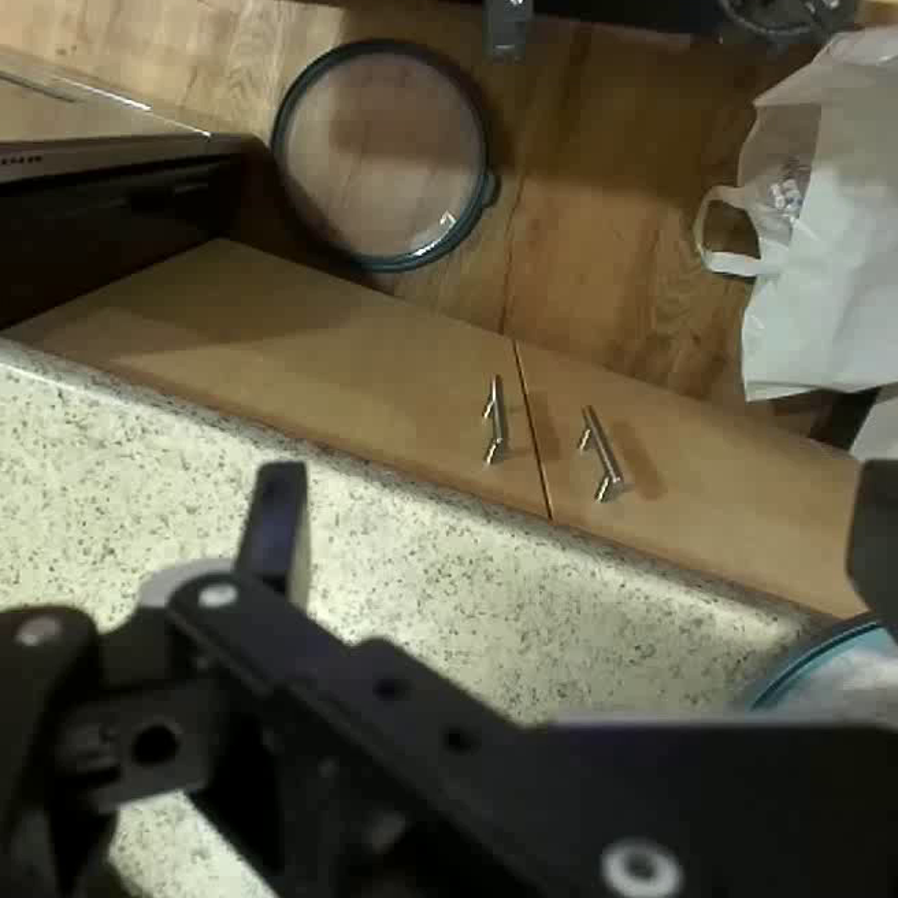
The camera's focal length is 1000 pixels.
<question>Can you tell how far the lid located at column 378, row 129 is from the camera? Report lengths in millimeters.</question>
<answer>1353 millimeters</answer>
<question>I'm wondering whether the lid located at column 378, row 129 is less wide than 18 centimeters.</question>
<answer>No</answer>
